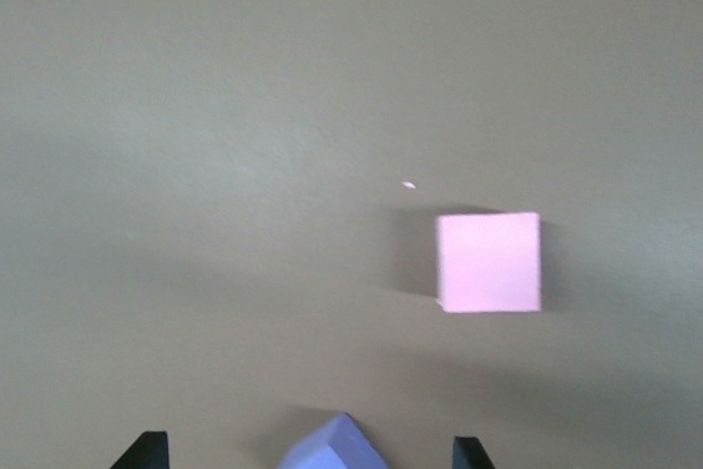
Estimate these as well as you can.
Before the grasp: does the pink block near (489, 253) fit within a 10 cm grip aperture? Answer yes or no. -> Yes.
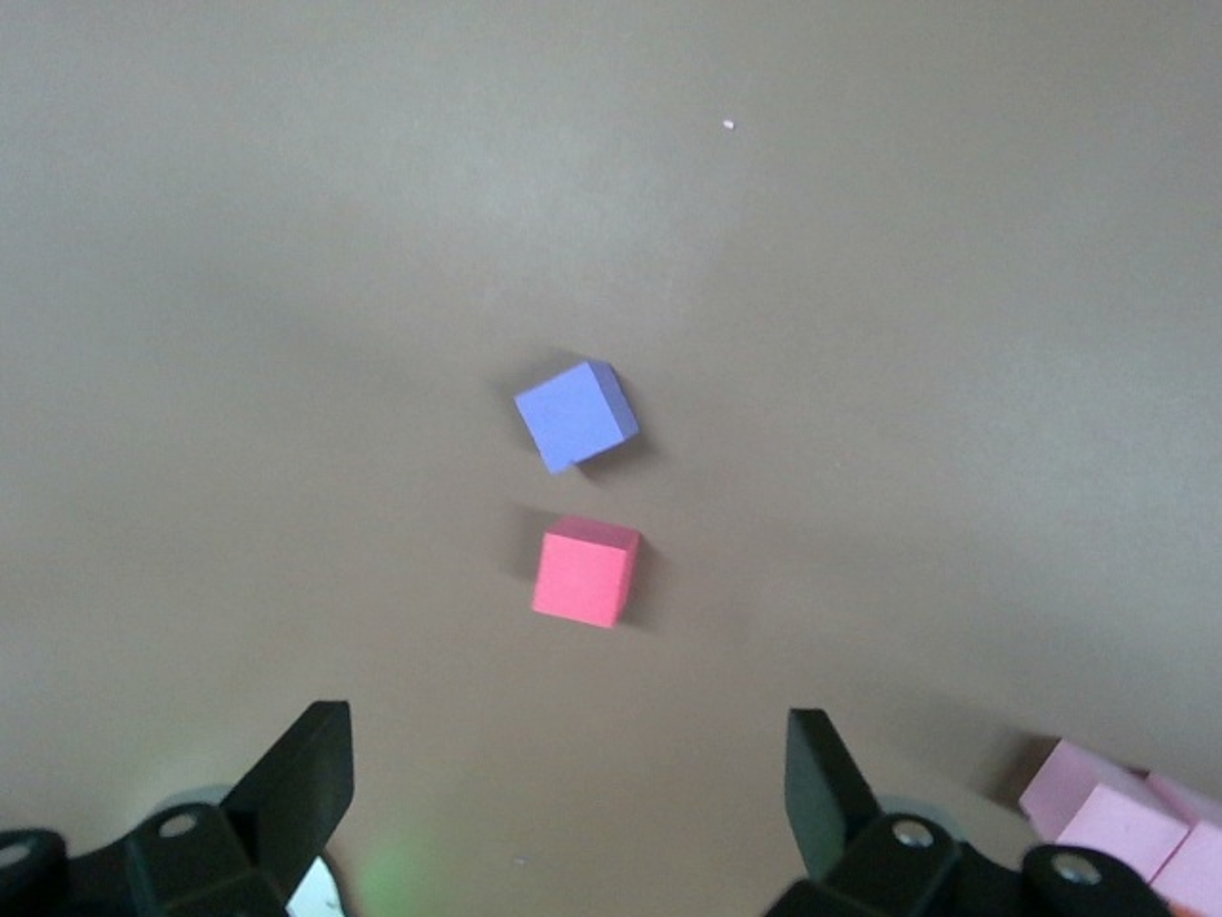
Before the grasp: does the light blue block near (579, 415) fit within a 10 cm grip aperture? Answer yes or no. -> Yes.
